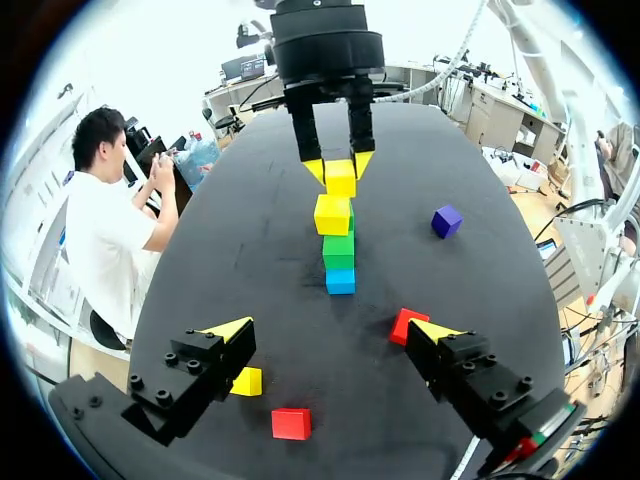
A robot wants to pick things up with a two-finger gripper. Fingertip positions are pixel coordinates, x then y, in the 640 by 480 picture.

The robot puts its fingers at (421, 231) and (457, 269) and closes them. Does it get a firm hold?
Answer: No

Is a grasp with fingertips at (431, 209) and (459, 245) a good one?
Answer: Yes

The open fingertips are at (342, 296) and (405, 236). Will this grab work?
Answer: No

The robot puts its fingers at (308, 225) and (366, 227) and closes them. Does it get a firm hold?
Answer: Yes

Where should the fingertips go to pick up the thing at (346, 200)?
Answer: [[307, 241], [364, 239]]

